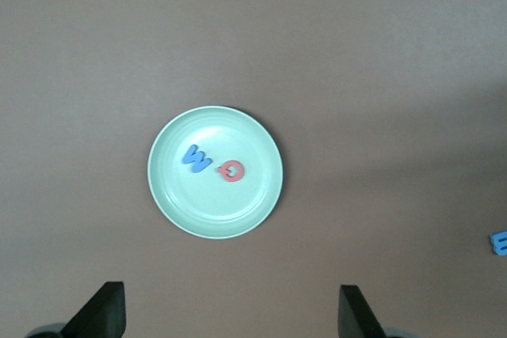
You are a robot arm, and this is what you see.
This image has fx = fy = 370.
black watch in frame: No
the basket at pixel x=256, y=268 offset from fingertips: Basket not visible
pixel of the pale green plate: x=215, y=171
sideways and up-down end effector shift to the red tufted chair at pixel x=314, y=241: Red tufted chair not visible
